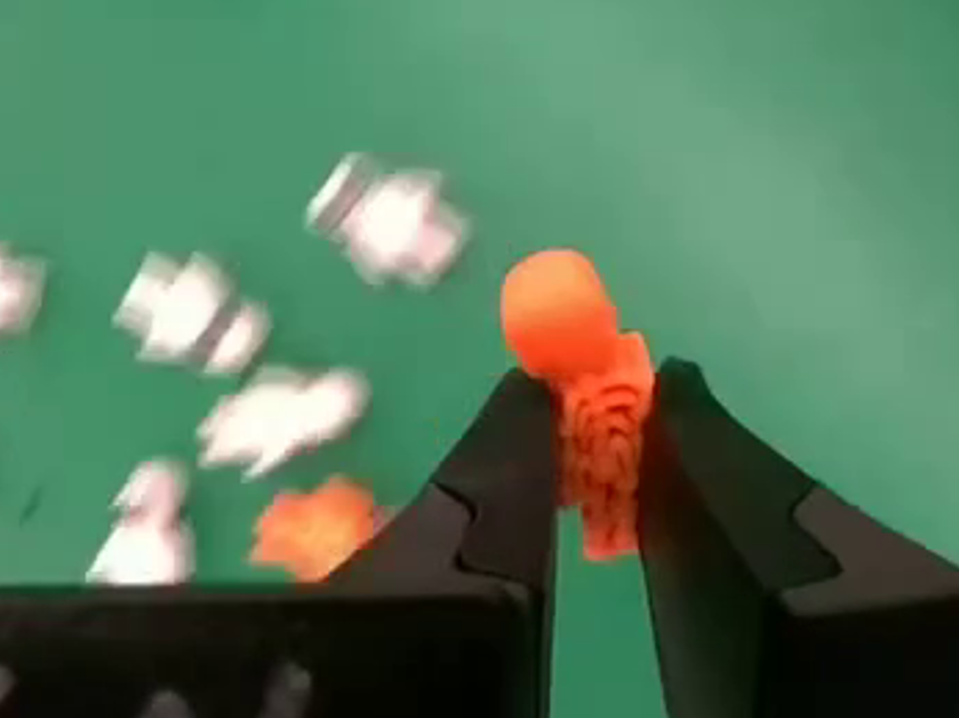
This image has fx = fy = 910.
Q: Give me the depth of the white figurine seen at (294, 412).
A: Approximately 0.216 m.
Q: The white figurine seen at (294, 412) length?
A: Approximately 0.044 m.
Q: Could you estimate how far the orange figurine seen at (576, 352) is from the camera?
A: Depth: 0.096 m.
